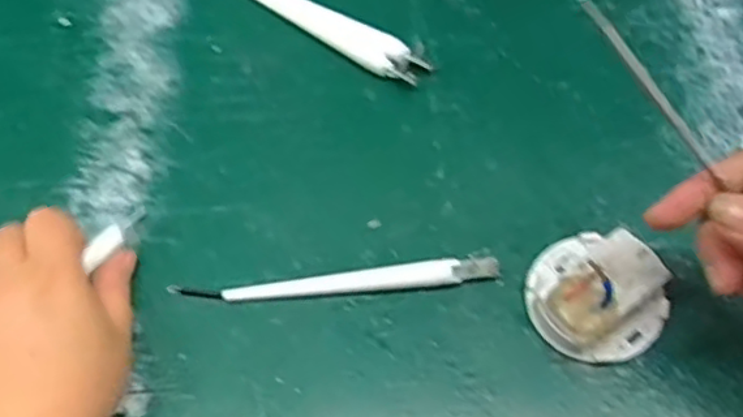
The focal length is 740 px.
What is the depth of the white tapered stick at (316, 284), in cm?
35.3
